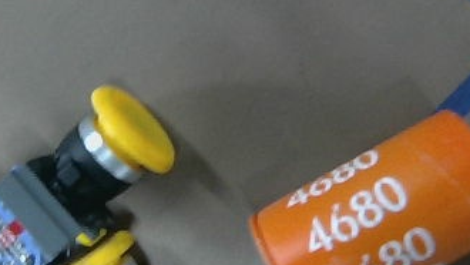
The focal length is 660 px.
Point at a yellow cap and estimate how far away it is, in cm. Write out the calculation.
Position in the image: (128, 127)
Edge pixels: (96, 90), (166, 171)
Apparent size = √((166 - 96)² + (171 - 90)²) = 107 px
True size ≈ 3.7 cm
Distance = focal length · true size / apparent size = 660 · 3.7 / 107 = 22.8 cm
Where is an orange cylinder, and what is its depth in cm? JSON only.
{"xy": [426, 198], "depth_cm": 20.7}
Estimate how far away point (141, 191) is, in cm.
25.5
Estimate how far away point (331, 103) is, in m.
0.253
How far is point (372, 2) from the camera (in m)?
0.254
